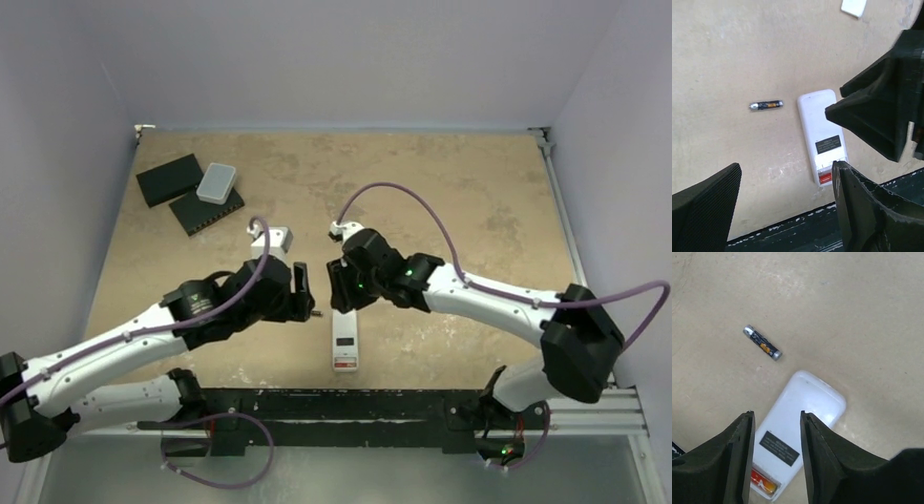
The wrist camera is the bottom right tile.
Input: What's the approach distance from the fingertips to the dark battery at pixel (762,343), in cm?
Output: The dark battery at pixel (762,343) is 9.2 cm ahead.
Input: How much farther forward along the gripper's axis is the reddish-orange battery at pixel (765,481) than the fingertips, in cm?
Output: Approximately 0.6 cm.
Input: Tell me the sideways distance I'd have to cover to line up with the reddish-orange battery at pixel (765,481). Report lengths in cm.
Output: Probably 1.3 cm left.
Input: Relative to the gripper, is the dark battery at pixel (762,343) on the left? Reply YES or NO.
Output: YES.
